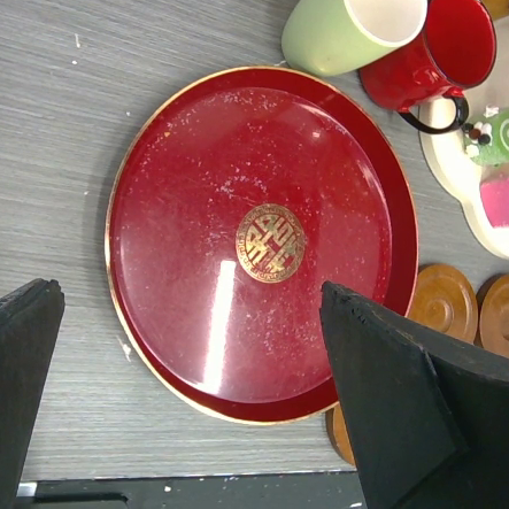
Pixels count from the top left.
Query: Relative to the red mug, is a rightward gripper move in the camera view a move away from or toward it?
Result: Toward.
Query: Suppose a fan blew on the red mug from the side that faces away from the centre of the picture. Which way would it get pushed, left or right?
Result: Left.
